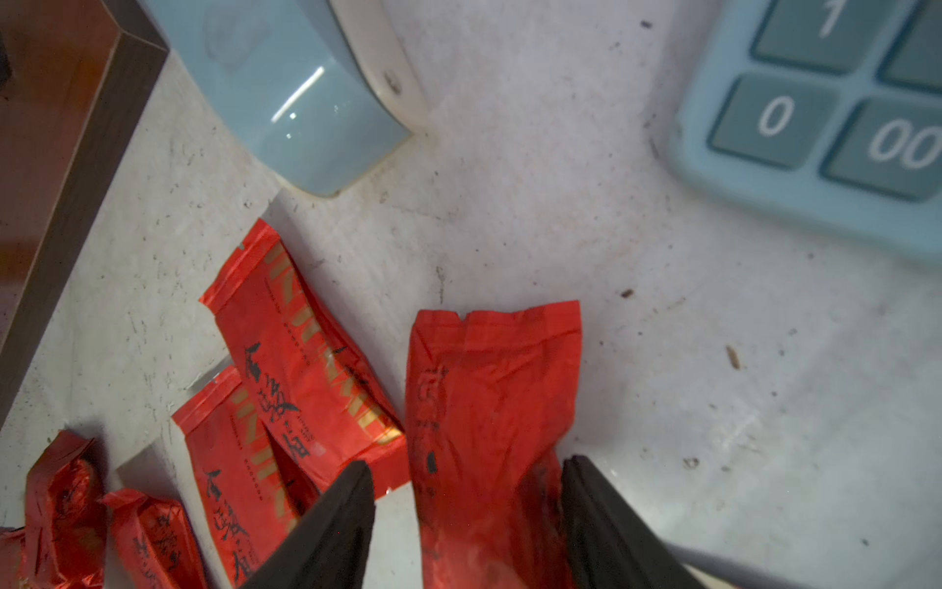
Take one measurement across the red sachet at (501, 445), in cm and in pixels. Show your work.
Physical span ≈ 4.0 cm
Edge pixels: (409, 445), (554, 445)
Apparent span = 554 - 409 = 145 px
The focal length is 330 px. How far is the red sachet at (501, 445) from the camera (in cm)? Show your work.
Depth = focal length * physical span / apparent span = 330 * 4.0 / 145 = 9.1 cm
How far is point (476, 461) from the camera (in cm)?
8.4
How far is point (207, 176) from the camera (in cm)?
14.8
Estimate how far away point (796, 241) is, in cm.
8.2
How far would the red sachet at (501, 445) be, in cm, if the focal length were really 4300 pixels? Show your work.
Depth = focal length * physical span / apparent span = 4300 * 4.0 / 145 = 118.6 cm
